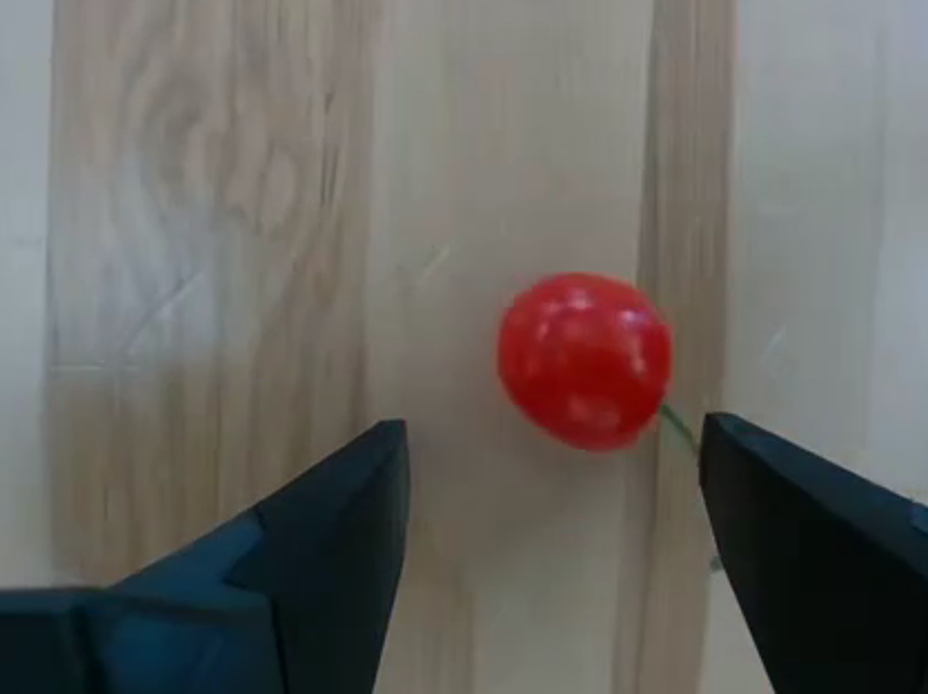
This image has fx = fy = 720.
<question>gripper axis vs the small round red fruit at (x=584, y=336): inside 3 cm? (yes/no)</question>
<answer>Yes</answer>
